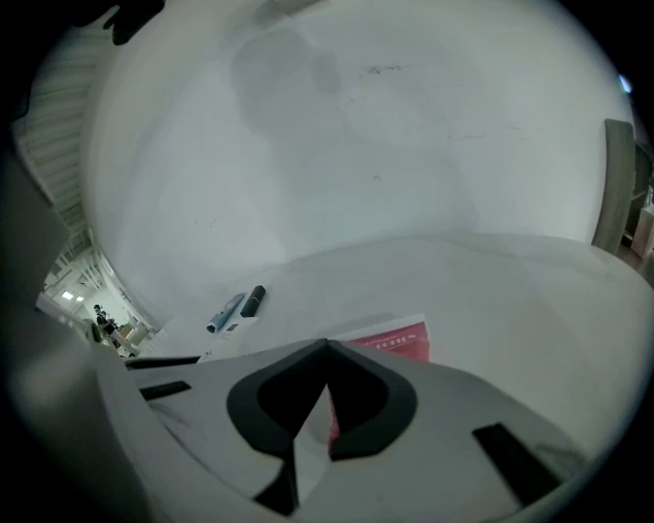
The straight-line distance between point 255,155 and the pink packet @ 393,341 is 38 centimetres.
A string stretched from point 443,351 to point 397,197 would measure 25 centimetres.
The camera sees point 418,270 at a depth of 20 centimetres.
Straight-line distance, point 406,209 to point 418,270: 13 centimetres.
The camera sees the pink packet @ 393,341 at a depth of 12 centimetres.
